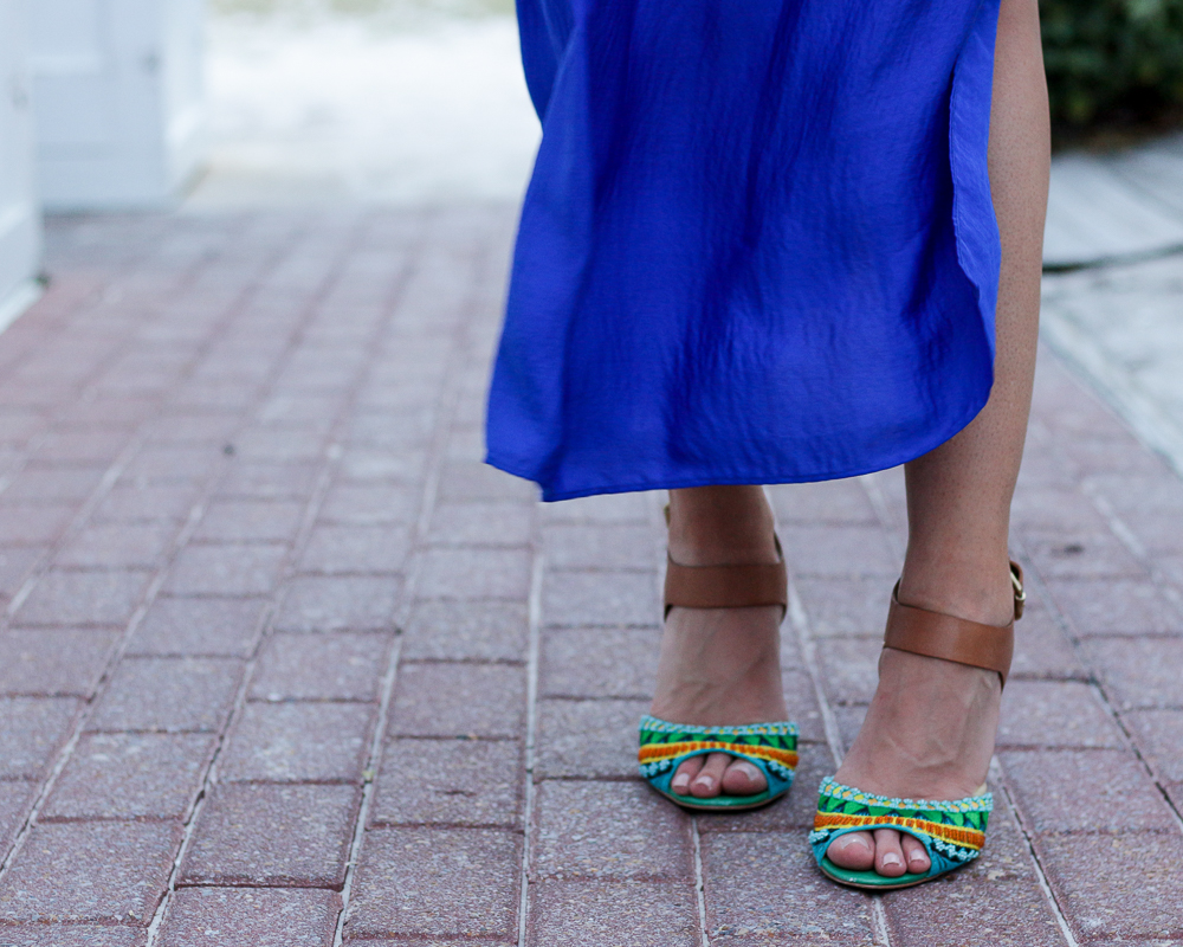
distance camera to the sandal toe strap at (904, 816) - 1173 mm
depth reading for the beaded sandal at (920, 816) - 1173 mm
sensor-to-surface at (341, 668) distance - 1426 mm
the surface at (741, 192) distance to camera - 1120 mm
camera depth of the surface at (515, 377) - 1116 mm
